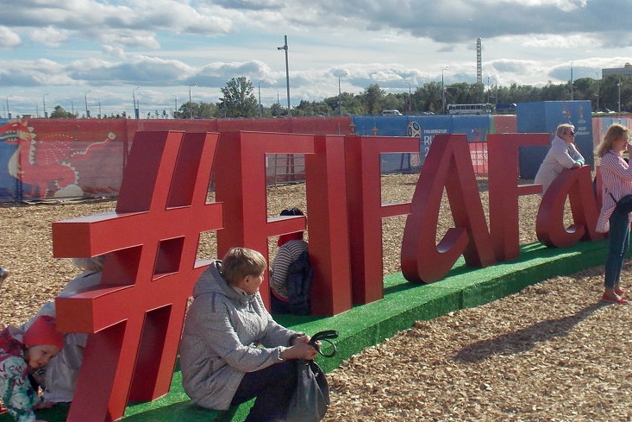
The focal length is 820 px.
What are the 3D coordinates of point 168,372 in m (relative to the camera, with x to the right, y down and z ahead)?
(-0.81, 0.89, 4.59)

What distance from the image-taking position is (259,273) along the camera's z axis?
4.22 meters

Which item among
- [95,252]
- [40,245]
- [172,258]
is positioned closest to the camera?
[95,252]

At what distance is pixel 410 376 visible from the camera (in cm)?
546

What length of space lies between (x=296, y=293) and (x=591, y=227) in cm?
492

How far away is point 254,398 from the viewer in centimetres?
438

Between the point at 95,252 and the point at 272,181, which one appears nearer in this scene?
the point at 95,252

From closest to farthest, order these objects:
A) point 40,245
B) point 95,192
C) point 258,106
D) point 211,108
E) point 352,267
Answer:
point 352,267, point 40,245, point 95,192, point 258,106, point 211,108

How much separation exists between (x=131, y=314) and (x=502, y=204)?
527 cm

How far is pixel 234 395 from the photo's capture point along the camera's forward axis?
4194mm

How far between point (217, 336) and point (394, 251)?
6827 mm

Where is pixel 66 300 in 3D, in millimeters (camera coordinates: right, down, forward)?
(-1176, 425, 3950)

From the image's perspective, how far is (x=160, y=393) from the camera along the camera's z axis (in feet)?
15.0

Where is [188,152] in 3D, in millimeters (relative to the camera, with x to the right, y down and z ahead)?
(-732, -337, 4786)

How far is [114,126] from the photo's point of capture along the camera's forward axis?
20093 mm

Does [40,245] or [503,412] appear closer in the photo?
[503,412]

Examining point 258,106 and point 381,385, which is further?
point 258,106

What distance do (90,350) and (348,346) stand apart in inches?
80.3

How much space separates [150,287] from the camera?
437cm

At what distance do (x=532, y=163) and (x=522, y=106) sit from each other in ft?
6.82

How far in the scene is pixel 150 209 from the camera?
4365 mm

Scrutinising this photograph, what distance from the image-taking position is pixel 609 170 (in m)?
7.71

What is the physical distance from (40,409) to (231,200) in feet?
5.80
